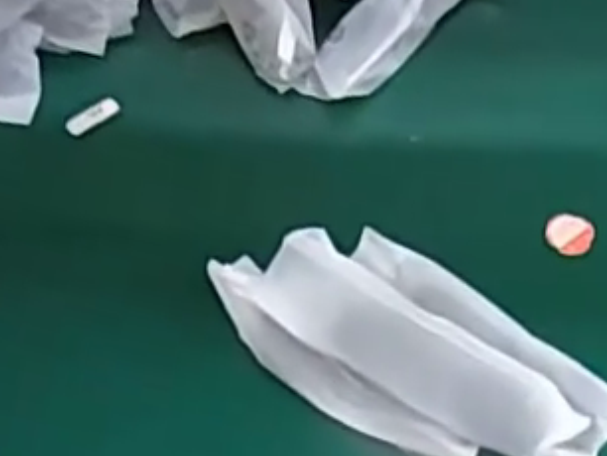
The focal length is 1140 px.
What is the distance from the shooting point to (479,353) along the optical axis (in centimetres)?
51.3

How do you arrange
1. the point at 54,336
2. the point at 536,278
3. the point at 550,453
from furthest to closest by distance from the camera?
the point at 536,278
the point at 54,336
the point at 550,453

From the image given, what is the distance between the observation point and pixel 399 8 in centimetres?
64.0

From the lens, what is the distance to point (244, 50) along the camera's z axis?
0.64 meters

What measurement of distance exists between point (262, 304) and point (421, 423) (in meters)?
0.09

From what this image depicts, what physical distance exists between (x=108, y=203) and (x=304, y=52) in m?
0.14

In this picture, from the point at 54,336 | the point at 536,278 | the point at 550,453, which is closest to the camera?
the point at 550,453

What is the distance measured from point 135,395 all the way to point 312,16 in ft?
0.78

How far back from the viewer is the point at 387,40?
62.8 cm

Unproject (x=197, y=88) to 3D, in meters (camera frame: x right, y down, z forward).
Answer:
(-0.060, -0.079, 0.653)

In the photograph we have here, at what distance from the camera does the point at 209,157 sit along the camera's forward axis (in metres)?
0.66

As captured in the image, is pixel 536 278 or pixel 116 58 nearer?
pixel 116 58

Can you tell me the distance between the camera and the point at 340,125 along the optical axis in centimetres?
64.9

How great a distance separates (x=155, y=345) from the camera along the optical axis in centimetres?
66.7

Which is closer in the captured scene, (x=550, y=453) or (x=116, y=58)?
(x=550, y=453)

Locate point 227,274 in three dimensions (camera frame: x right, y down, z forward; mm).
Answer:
(-36, 22, 543)

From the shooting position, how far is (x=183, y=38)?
65.3 cm

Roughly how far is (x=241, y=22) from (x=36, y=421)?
0.809 ft

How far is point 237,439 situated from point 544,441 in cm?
23.3

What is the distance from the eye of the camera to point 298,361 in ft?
1.77

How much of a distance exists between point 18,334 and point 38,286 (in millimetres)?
28

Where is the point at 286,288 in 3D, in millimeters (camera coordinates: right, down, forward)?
(-8, 28, 536)

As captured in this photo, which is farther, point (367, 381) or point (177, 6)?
point (177, 6)
